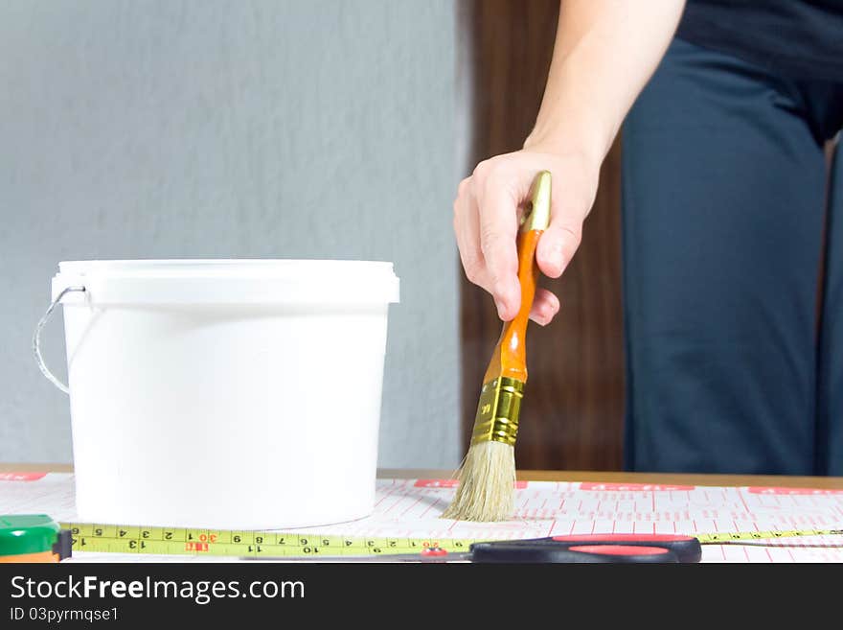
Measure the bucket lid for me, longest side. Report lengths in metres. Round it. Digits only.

0.16

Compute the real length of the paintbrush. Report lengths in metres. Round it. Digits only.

0.18

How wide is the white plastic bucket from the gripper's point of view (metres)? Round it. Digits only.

0.15

